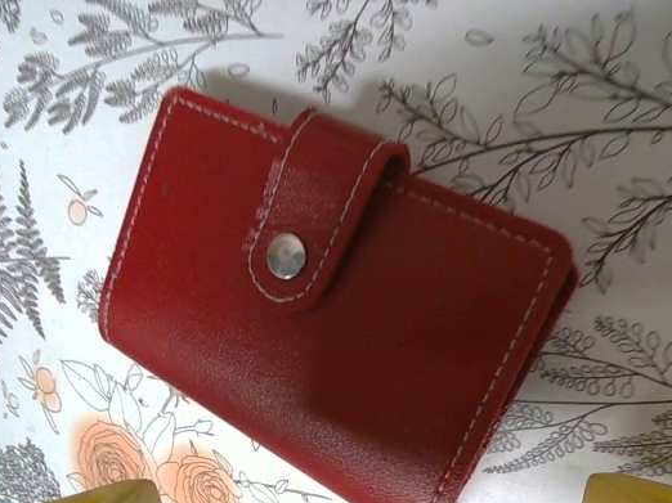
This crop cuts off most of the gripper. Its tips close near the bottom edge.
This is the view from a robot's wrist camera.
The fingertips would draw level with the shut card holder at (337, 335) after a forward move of 2.5 cm.
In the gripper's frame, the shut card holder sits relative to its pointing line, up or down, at 2.2 cm up.
